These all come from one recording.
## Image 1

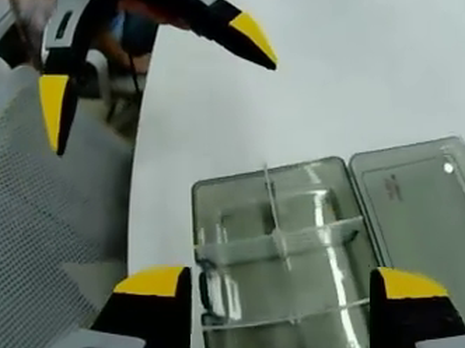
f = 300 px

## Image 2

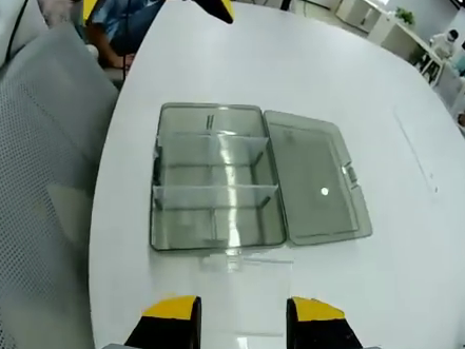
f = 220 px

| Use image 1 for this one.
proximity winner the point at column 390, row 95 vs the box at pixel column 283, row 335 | the box at pixel column 283, row 335 |
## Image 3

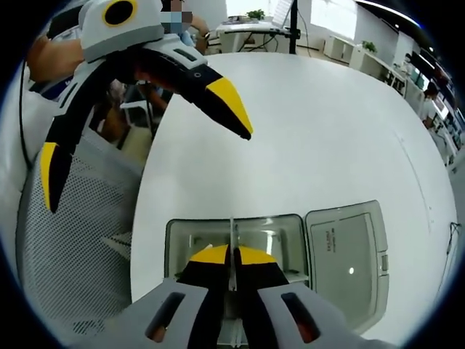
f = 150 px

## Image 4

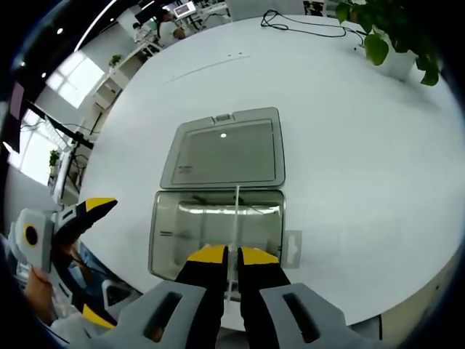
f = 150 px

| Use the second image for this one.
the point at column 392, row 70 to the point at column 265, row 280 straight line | 832 mm |
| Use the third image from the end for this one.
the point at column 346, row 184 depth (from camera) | 252 mm |
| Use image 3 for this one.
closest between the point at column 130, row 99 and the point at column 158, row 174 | the point at column 158, row 174 |
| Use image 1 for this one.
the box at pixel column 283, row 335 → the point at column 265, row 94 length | 243 mm |
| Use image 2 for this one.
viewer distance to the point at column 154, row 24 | 438 mm |
